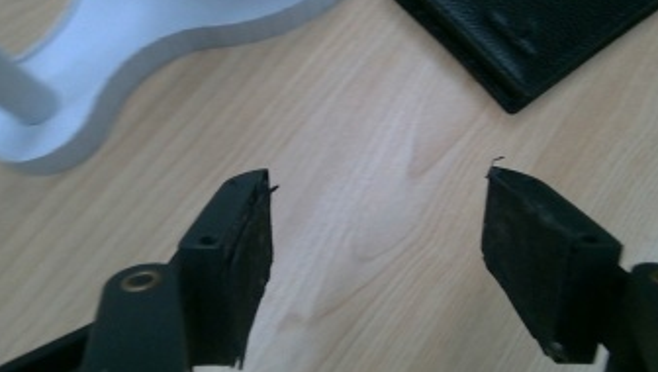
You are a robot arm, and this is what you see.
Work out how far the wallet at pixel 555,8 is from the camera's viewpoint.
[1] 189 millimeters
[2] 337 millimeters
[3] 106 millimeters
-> 1
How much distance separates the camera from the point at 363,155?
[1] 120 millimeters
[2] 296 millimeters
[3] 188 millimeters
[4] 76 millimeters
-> 3
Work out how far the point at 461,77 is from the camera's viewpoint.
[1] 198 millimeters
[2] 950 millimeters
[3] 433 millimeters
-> 1
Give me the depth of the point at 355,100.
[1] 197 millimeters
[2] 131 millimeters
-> 1
